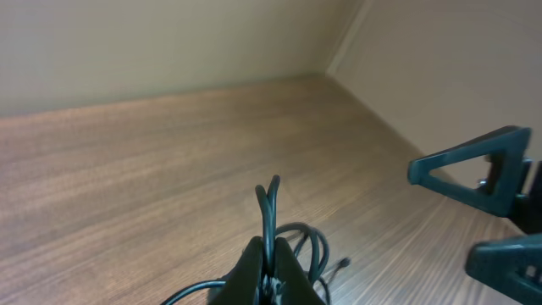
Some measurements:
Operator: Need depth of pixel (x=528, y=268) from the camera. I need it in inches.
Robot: Roughly 4.3 inches from the viewpoint.
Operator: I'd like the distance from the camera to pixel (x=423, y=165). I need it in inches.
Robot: Maybe 7.9 inches.
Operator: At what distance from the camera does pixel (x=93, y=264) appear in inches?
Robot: About 12.5 inches.
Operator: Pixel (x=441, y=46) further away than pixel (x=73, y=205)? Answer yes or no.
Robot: Yes.
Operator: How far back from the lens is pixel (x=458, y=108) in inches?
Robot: 26.9 inches or so.
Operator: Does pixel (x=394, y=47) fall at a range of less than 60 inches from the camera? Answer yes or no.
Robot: Yes.
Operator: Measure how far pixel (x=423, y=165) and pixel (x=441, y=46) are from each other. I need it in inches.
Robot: Straight line: 25.0 inches.
